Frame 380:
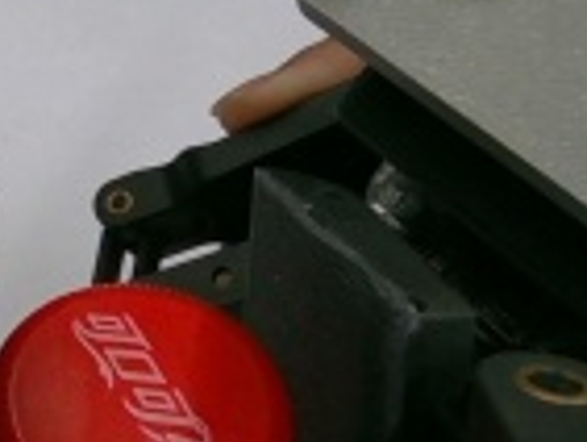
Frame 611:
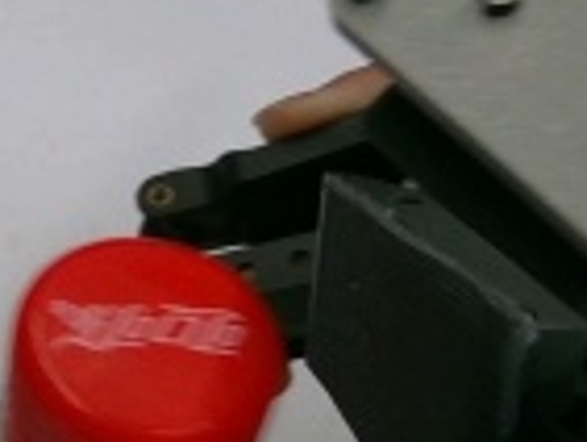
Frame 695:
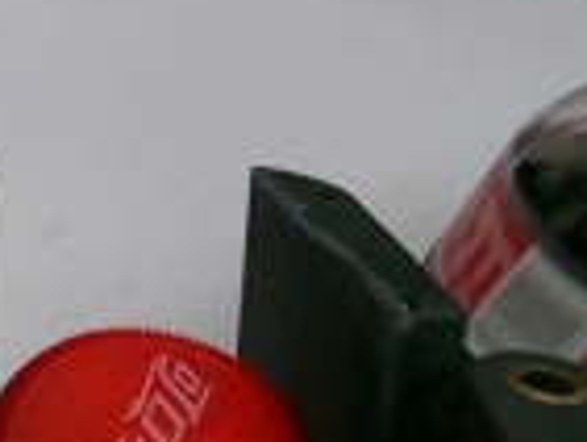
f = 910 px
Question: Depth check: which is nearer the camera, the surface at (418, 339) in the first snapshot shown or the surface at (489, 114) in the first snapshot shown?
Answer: That would be the surface at (418, 339) in the first snapshot shown.

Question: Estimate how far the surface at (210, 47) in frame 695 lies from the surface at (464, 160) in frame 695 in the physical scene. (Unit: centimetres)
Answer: I'd say 12.0 centimetres.

